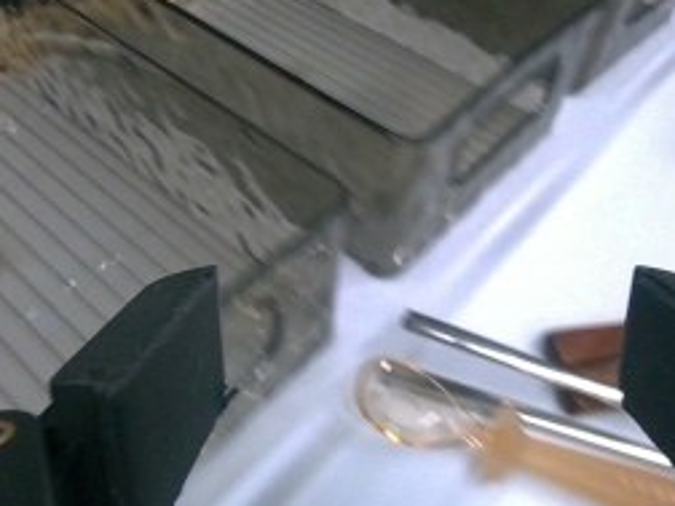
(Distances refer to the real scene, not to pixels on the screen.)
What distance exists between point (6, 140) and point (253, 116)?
13.3 cm

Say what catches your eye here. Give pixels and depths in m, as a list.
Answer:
- amber spoon (526, 448): 0.200 m

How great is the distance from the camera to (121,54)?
22.3 centimetres

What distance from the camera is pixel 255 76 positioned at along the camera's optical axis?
0.727ft

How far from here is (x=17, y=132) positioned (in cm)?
29.3

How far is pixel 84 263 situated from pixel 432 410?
6.02 inches

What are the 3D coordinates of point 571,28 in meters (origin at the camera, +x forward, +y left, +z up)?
(0.243, -0.100, 0.096)

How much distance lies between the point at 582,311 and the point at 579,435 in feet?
0.190

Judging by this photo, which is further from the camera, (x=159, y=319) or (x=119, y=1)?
(x=119, y=1)

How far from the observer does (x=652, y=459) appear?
0.204 meters

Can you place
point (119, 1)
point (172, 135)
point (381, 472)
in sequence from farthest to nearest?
point (119, 1)
point (172, 135)
point (381, 472)

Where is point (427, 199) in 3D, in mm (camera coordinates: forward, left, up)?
(225, -35, 21)

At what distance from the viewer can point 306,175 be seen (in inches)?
7.24

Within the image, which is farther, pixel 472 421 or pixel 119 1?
pixel 119 1

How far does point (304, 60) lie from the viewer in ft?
1.132

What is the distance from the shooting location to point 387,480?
19.8cm

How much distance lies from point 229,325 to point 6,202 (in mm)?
165

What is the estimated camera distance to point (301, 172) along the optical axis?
7.29 inches
